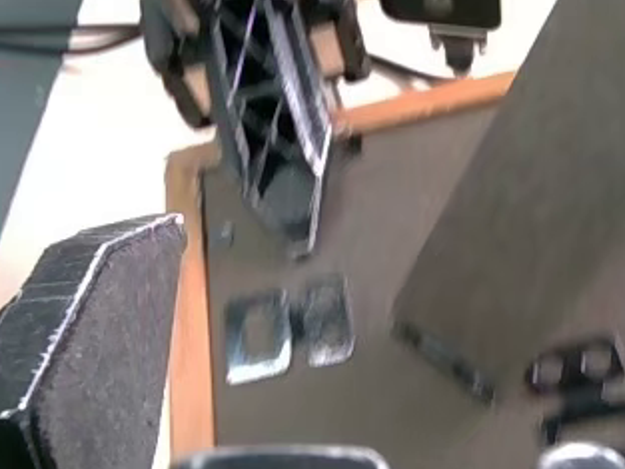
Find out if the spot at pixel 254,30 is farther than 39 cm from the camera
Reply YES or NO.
NO
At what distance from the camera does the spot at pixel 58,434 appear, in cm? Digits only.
6.5
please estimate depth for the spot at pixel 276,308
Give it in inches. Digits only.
9.5
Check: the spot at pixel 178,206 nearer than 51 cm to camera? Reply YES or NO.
YES
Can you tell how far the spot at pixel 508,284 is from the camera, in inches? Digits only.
8.0
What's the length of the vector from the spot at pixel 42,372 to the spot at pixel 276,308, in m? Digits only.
0.179
